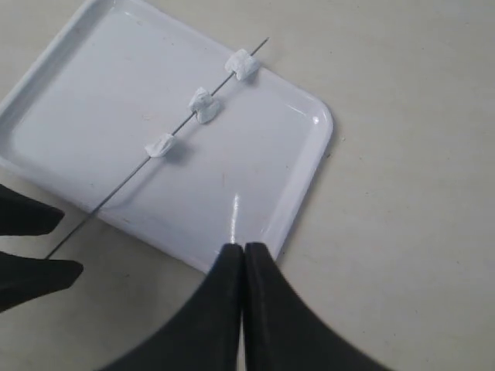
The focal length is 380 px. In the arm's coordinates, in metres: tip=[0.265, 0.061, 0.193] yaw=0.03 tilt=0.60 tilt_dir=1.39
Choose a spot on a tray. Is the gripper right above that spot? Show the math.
Tray: pixel (112, 84)
Where the gripper would land: (204, 263)
Gap right in the image ≈ -0.090 m
Gap up in the image ≈ 0.159 m
Image right, in the arm's axes = (cos(yaw), sin(yaw)) = (cos(0.03), sin(0.03)) = (1.000, 0.030)
Image up, in the arm's axes = (-sin(yaw), cos(yaw)) = (-0.030, 1.000)
Move = gap right × image right + gap up × image up = -0.090 × (1.000, 0.030) + 0.159 × (-0.030, 1.000) = (-0.095, 0.156) m
Goal = tip + move = (0.265, 0.061) + (-0.095, 0.156) = (0.170, 0.217) m
Distance to move = √((-0.095)² + 0.156²) = 0.183 m
Lined up (within 0.02 m)? 0.183 ≥ 0.02, so no
